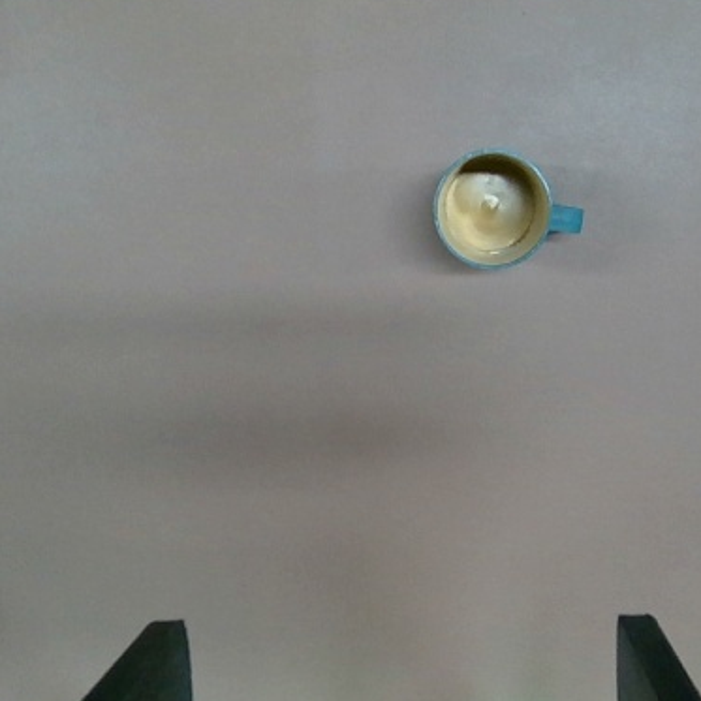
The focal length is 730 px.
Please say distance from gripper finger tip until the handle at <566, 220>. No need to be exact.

18 inches

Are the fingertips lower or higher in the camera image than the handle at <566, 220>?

lower

